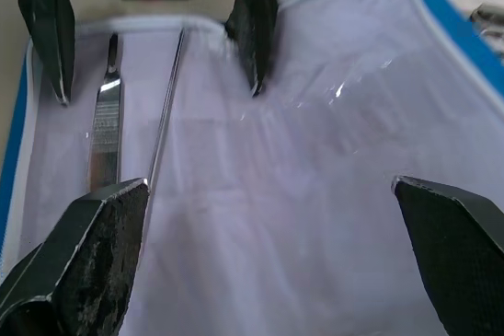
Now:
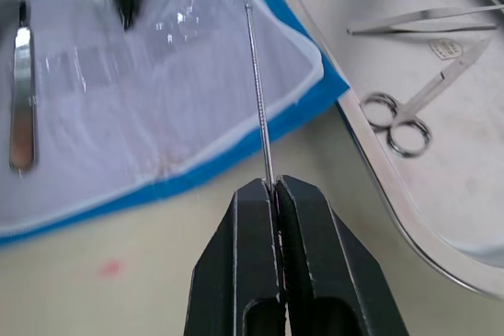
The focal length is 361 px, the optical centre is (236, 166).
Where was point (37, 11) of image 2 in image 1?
[132, 53]
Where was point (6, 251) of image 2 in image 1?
out of view
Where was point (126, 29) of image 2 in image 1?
[255, 99]
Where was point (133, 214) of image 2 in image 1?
out of view
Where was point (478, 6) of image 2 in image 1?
out of view
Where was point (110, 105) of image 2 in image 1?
[231, 225]
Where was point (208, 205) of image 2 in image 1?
out of view
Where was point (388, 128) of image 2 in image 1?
out of view
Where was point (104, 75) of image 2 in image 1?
[222, 169]
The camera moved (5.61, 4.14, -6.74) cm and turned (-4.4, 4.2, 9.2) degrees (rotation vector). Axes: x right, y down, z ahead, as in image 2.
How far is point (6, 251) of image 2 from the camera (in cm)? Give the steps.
Same point in image 1: out of view, so can't triangulate
Depth: about 14.4 cm
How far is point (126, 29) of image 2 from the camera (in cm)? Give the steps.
Same point in image 1: (255, 99)
Lens distortion: small
Without the rotation = (255, 99) rotated by (4.4, -4.2, -9.2) degrees = (215, 70)
Parallax in x = 215 - 126 = 89 px
Pixels from centre = 215 - 236 = -21 px
Depth = (focal length * move right - pixels from centre * move ahead) / parallax = (361 * 5.61 - (-21) * (-6.74)) / 89 = (2025.21 - 141.54) / 89 = 1883.67 / 89 = 21.2 cm
